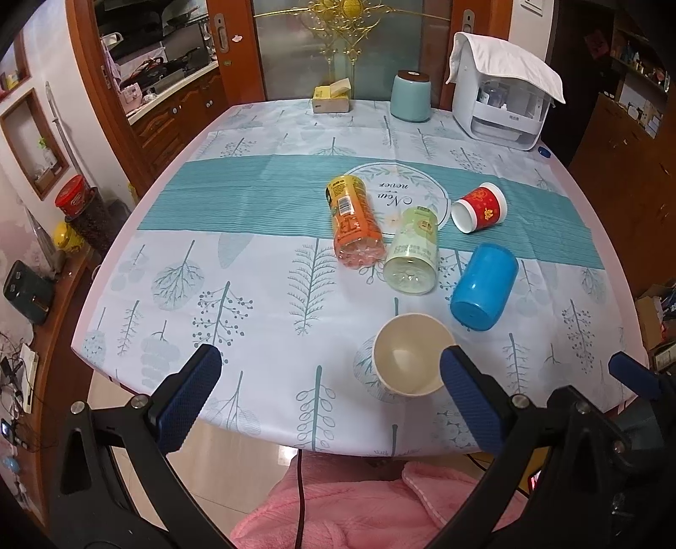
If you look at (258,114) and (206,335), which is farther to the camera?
(258,114)

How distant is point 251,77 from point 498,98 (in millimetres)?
805

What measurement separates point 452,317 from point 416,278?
7.5cm

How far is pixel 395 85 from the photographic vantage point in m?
0.58

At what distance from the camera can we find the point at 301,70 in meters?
0.71

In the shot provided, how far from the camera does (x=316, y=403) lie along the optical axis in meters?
0.26

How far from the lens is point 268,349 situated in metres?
0.30

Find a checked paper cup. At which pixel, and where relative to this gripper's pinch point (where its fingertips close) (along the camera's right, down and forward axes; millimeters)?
[412, 361], offset (68, 45, 73)

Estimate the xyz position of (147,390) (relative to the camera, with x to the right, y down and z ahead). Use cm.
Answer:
(-25.1, 16.6, 25.8)

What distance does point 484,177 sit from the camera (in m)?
0.49

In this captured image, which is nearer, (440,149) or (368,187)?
(368,187)

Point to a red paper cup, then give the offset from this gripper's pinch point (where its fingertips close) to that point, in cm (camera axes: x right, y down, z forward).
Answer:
(480, 207), offset (23.0, -12.9, 22.0)

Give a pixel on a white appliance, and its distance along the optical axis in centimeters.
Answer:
[503,91], 46.2 centimeters

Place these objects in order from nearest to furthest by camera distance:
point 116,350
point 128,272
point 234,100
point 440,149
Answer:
point 116,350
point 128,272
point 440,149
point 234,100

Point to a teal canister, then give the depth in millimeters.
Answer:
(410,95), 570 millimeters

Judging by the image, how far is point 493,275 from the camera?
0.903ft

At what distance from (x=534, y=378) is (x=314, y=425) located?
29.4 cm

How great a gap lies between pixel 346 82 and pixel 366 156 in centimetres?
38.1

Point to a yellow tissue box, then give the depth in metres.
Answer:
[332,99], 0.637 metres

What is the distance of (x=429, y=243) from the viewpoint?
11.84 inches

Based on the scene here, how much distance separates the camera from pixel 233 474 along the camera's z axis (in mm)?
750

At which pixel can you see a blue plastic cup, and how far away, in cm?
(484, 287), 26.9 cm

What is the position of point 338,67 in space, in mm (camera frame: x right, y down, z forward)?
(20, -688, 694)
